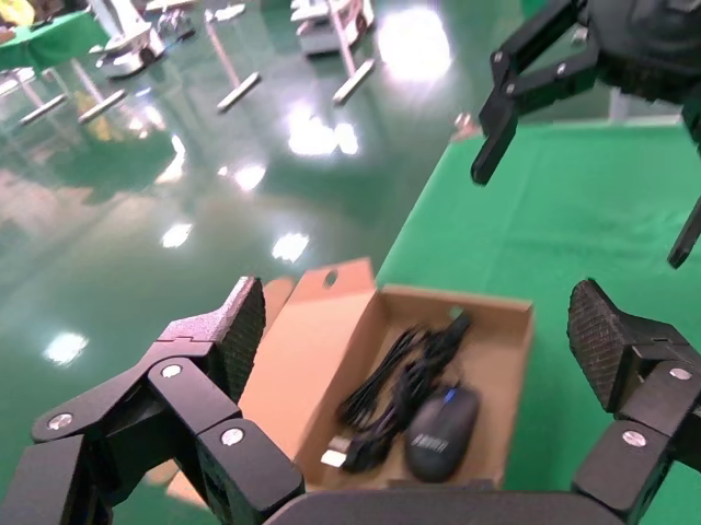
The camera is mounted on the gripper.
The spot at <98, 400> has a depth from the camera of 10.2 cm.
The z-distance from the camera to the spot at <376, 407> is 50.0 cm.
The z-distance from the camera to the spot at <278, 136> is 289.6 cm.
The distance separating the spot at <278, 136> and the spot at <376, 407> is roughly 260.1 cm.
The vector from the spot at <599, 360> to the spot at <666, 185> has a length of 60.1 cm.
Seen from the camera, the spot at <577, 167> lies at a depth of 67.8 cm.
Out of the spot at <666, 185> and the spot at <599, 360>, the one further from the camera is the spot at <666, 185>.
